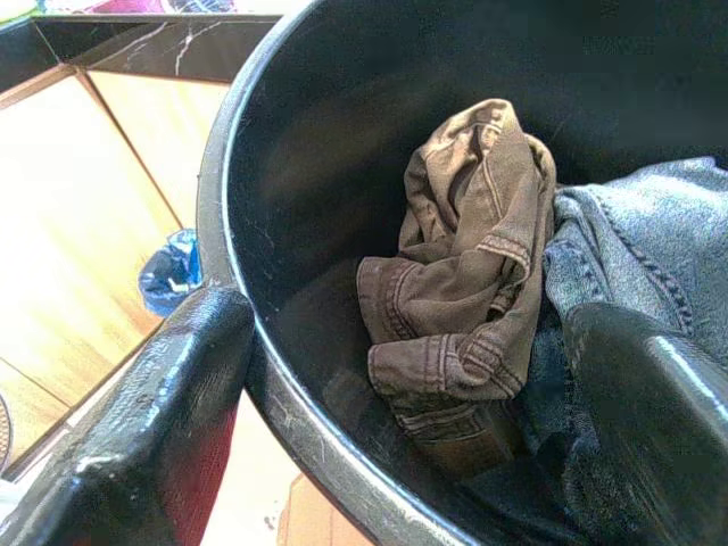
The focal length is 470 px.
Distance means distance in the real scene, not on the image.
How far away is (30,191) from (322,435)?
40.81 inches

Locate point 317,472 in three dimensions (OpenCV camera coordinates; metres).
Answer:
(-0.010, 0.038, 0.087)

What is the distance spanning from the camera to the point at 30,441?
3.196 ft

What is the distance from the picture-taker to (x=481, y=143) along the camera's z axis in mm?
253

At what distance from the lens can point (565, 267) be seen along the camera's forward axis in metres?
0.24

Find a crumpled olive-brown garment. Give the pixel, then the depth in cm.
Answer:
[455, 274], 22.8 cm

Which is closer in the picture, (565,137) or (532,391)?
(532,391)

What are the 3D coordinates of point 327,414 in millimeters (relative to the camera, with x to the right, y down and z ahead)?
(-9, 29, 92)

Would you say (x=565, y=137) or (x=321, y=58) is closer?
(x=321, y=58)

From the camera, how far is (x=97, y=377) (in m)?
1.05

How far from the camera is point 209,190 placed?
0.466ft

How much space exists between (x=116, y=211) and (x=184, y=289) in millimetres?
226

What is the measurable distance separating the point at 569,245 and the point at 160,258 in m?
1.02

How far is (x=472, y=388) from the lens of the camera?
0.20 meters

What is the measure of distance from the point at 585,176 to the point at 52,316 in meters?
1.05

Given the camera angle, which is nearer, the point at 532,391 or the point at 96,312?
the point at 532,391

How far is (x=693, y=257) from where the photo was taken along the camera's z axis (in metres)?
0.24

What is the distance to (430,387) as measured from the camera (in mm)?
204
